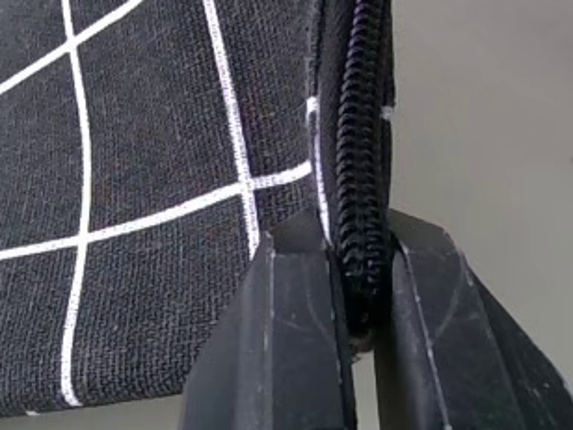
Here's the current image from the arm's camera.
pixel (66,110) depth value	15 centimeters
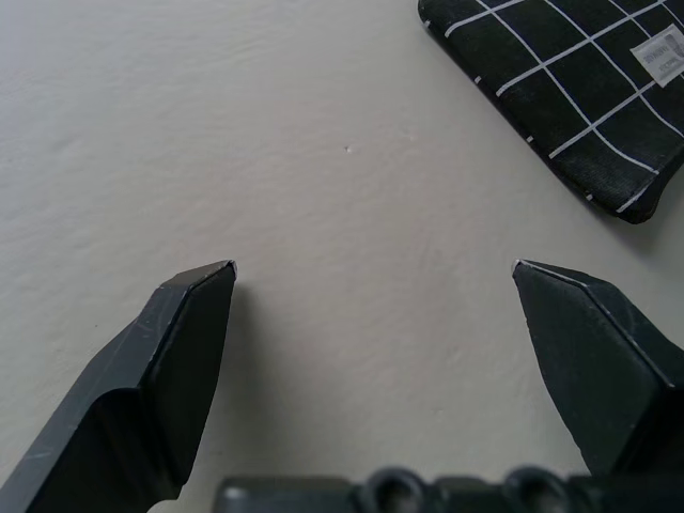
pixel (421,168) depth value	14 centimeters
